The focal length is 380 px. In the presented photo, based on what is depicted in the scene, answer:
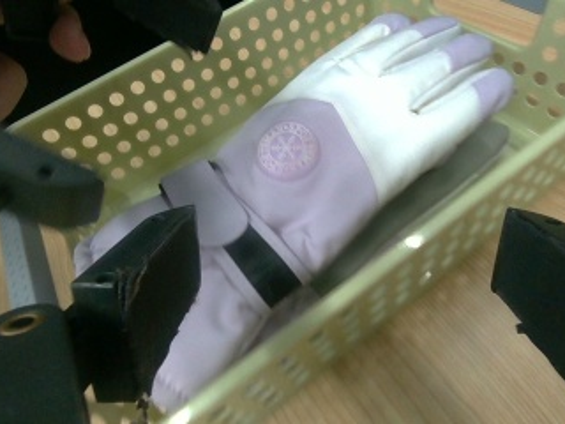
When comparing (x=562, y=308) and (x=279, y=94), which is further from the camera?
(x=279, y=94)

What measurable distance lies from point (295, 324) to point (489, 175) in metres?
0.085

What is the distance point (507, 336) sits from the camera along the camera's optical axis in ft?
0.574

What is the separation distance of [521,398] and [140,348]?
169 mm

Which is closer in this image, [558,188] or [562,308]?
[562,308]

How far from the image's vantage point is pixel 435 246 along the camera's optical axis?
154mm

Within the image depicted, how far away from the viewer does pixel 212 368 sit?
14.0 cm

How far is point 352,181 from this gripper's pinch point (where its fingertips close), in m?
0.057

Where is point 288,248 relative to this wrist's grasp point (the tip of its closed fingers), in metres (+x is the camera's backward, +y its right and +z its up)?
(-0.043, -0.014, -0.006)

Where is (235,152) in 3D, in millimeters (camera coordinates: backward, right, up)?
(-186, -22, 28)

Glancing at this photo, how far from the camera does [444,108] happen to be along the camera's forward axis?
0.542 feet

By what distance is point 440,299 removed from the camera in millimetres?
191

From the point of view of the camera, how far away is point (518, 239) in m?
0.083

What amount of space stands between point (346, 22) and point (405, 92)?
155mm

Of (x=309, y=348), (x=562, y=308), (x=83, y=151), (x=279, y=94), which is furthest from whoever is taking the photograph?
(x=83, y=151)

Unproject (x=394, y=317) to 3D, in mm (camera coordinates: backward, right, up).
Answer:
(-192, 57, -54)

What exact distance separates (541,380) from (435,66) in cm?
15.2

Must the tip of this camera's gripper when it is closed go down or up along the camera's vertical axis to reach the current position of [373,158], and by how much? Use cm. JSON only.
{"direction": "up", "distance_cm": 3.2}

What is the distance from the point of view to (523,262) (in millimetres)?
81

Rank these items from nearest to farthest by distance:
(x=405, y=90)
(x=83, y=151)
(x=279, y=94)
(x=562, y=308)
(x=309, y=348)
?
(x=562, y=308) → (x=309, y=348) → (x=405, y=90) → (x=279, y=94) → (x=83, y=151)

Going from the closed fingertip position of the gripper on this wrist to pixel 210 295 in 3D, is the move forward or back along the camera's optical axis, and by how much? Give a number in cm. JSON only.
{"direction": "forward", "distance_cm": 3.6}

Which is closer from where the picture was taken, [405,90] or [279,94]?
[405,90]

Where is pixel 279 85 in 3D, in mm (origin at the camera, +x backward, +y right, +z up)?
(-300, -2, 98)

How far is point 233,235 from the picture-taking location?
15.5 centimetres

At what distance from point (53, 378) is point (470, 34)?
0.227 metres

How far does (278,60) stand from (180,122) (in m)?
0.085

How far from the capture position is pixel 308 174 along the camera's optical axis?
169 millimetres
